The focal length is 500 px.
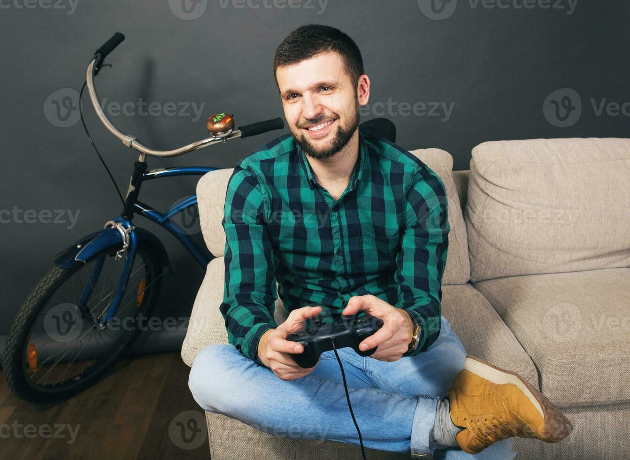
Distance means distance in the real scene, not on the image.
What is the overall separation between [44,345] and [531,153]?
1.96 meters

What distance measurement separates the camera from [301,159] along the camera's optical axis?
4.21 ft

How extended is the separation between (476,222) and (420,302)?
640 mm

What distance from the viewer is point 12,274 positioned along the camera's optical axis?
2055mm

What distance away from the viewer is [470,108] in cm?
210

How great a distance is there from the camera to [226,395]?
1071 mm

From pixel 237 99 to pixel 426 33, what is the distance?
30.8 inches

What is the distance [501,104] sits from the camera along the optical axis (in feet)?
6.95

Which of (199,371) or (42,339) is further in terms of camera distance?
(42,339)

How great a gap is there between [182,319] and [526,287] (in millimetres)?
1386

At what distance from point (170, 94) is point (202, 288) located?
32.5 inches

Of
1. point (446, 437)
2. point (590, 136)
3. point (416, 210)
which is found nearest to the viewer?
point (446, 437)

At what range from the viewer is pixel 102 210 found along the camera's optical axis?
79.4 inches

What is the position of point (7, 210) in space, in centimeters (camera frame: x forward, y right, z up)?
(196, -119, 8)

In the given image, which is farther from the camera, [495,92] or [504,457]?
[495,92]

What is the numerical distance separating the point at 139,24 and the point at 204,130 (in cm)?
43

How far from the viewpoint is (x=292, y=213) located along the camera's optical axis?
1271 millimetres

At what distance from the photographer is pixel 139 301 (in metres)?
1.99

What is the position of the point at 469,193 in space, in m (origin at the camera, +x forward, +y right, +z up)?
(1.77, 0.54, 0.13)

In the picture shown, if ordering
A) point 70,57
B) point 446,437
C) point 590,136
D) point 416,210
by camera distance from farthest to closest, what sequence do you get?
point 590,136 → point 70,57 → point 416,210 → point 446,437

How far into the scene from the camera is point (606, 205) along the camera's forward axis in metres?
1.66

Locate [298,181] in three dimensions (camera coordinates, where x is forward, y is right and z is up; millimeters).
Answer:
(1278, -42, 123)

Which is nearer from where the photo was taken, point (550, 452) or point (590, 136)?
point (550, 452)
